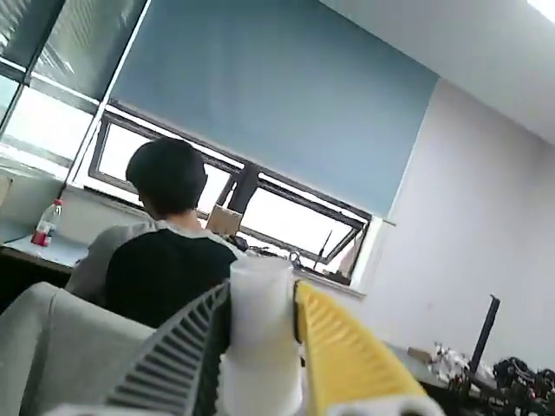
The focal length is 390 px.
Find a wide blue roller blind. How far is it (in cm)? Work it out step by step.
Pixel: (277, 96)
Opposite edges: (143, 23), (416, 136)
Size in the image = √((416 - 143)² + (136 - 23)²) = 295 px
Physical size ≈ 149.7 cm
Distance = focal length · physical size / size in the image = 390 · 149.7 / 295 = 197.9 cm
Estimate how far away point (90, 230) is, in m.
1.807
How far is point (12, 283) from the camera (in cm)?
126.5
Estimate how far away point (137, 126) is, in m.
1.795
